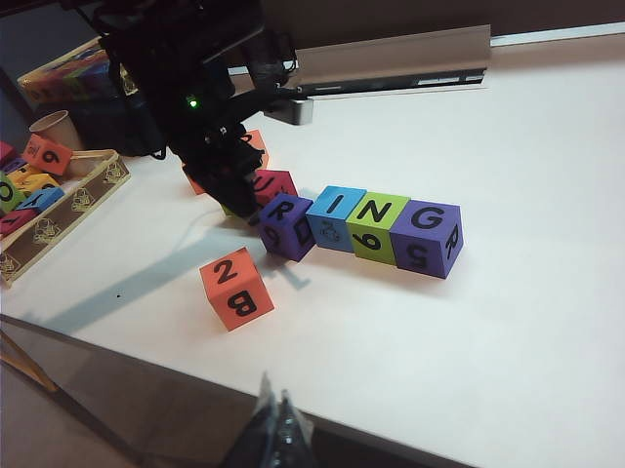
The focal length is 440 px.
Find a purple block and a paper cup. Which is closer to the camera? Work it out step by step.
Purple block: pixel (426, 233), depth ≈ 39.5 cm
Paper cup: pixel (55, 127), depth ≈ 82.1 cm
Comparison: 39.5 < 82.1
Answer: purple block
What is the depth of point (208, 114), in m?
0.36
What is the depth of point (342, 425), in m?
0.34
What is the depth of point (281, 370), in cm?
38.7
